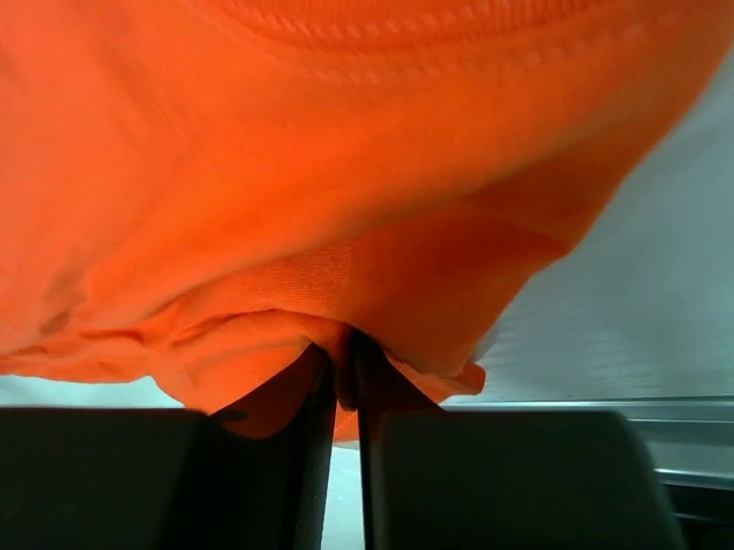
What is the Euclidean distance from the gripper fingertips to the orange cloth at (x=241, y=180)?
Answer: 62 mm
